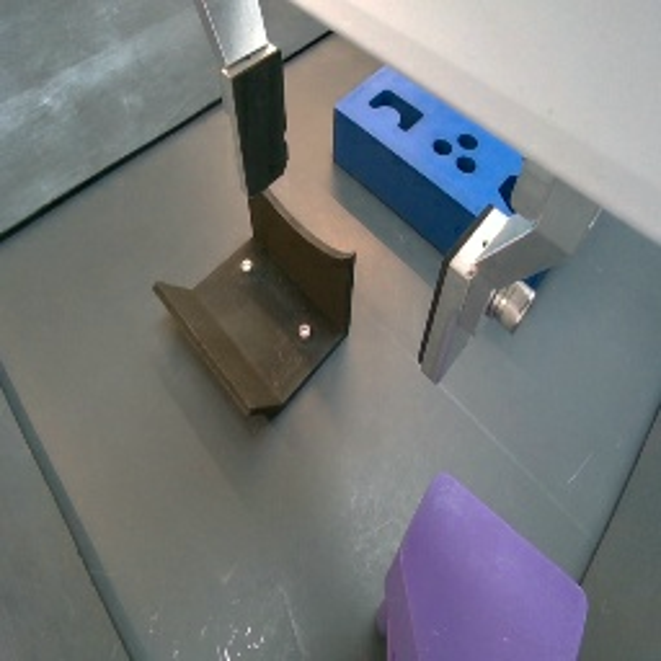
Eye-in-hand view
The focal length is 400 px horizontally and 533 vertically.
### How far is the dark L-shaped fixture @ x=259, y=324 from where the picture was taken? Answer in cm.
~34.1 cm

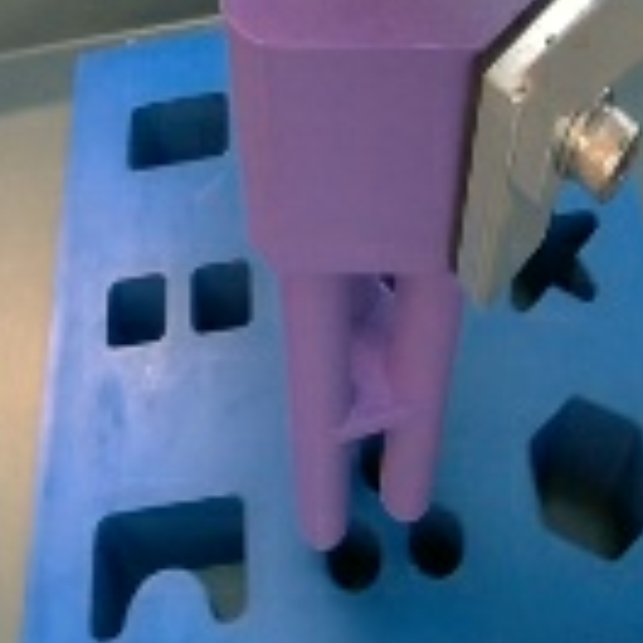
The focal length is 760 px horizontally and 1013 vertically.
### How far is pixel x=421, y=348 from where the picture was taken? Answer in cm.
~17.8 cm

